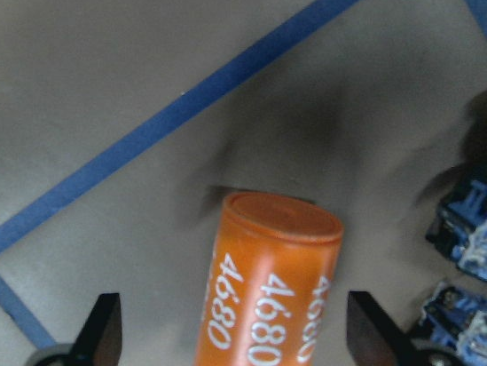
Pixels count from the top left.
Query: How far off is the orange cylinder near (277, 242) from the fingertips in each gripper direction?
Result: 1.2 centimeters right, 3.1 centimeters up, 2.0 centimeters back
